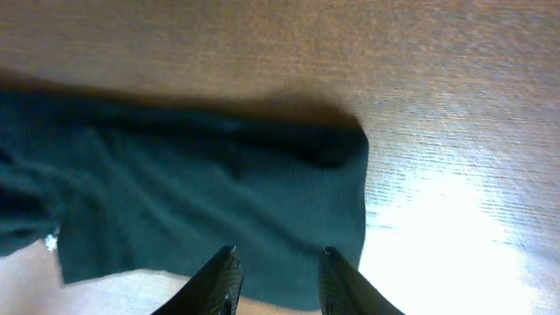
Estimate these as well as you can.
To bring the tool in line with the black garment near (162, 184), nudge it left.
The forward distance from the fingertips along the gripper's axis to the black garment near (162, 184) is 8.0 centimeters.
